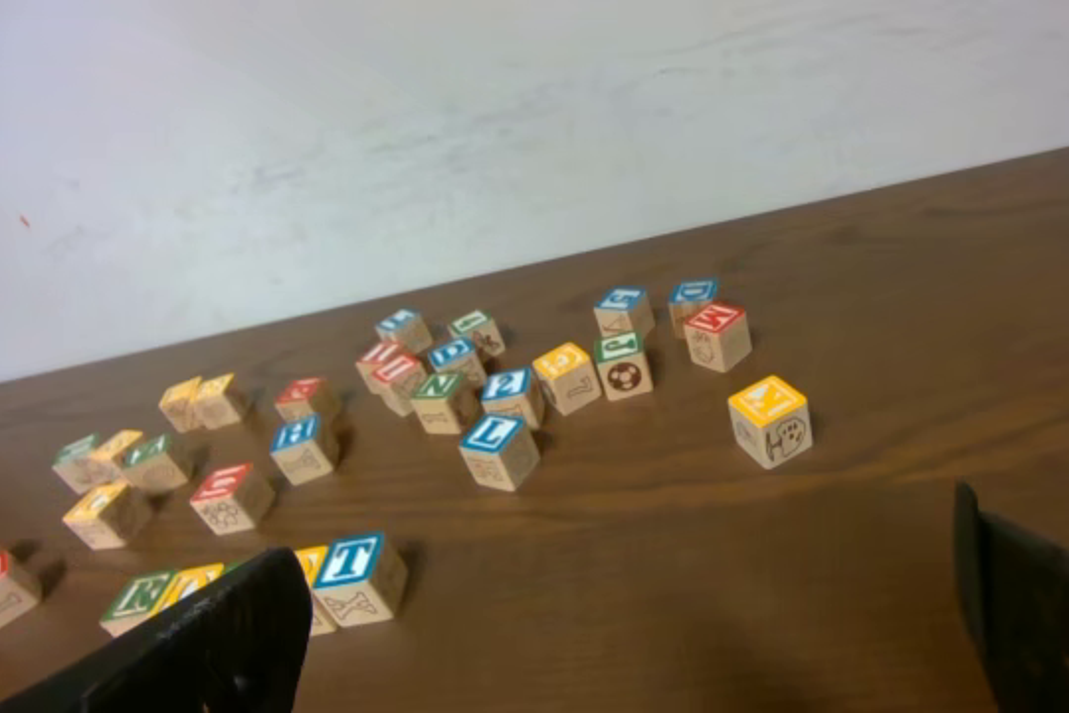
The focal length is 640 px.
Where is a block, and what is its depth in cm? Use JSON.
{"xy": [769, 412], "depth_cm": 31.6}
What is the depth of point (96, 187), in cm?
62.7
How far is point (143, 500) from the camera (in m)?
0.436
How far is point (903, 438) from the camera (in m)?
0.319
